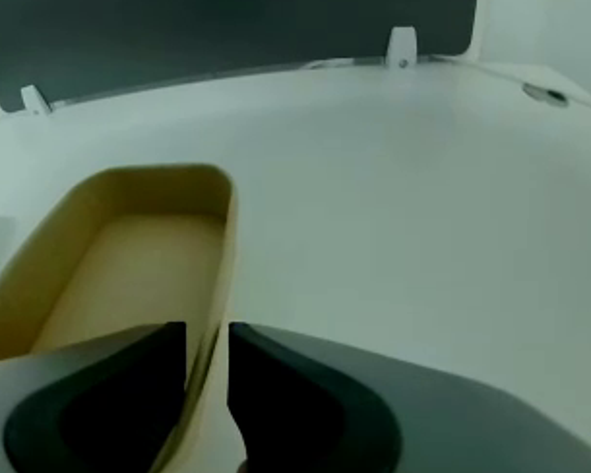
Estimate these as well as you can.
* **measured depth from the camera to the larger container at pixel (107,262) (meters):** 0.16
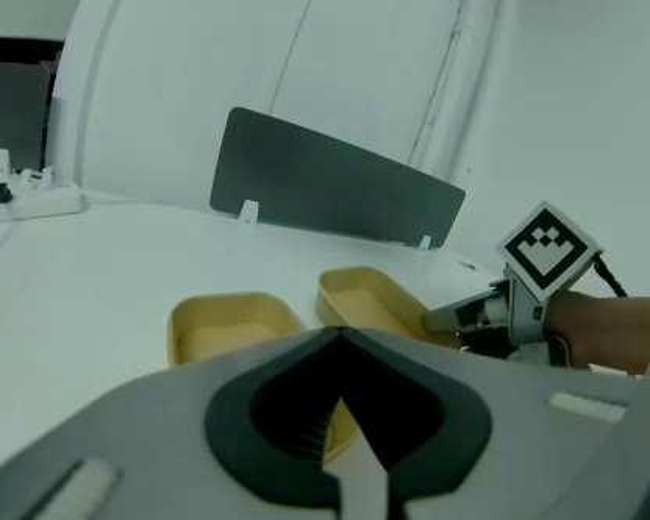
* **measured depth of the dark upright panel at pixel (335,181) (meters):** 0.56
